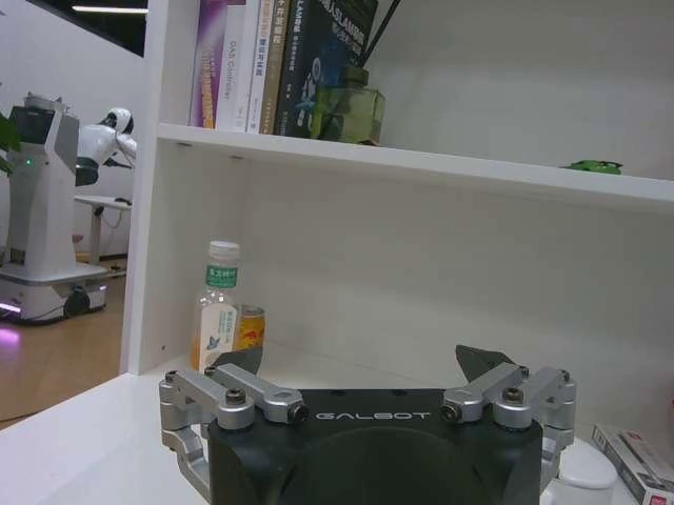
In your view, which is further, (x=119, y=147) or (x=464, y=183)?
(x=119, y=147)

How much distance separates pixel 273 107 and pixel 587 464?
1.659 feet

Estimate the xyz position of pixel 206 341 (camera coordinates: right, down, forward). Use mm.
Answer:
(-170, 110, 537)

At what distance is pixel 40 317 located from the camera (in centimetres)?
245.1

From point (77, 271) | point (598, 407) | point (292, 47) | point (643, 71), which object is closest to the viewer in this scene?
point (292, 47)

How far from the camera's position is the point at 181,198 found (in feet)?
1.95

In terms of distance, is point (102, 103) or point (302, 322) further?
point (102, 103)

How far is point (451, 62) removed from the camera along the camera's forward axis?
2.089 feet

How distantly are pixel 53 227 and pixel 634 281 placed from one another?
283.7 cm

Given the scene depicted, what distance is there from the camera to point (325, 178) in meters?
0.71

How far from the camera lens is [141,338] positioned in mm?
566

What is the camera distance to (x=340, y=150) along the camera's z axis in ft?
1.50

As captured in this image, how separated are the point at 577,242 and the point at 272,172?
20.00 inches

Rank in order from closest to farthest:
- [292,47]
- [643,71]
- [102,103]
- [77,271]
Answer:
1. [292,47]
2. [643,71]
3. [77,271]
4. [102,103]

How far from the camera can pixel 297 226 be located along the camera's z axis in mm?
738

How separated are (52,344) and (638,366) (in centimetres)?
264.1

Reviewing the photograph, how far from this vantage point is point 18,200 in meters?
2.39

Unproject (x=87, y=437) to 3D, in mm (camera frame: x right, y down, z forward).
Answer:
(-264, 190, 433)

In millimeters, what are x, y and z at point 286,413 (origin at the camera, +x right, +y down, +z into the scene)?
(-15, 47, 124)

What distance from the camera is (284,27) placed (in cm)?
51.6

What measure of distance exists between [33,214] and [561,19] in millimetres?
2757

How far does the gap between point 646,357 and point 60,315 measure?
9.659 feet

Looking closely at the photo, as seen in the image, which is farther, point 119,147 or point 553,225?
point 119,147
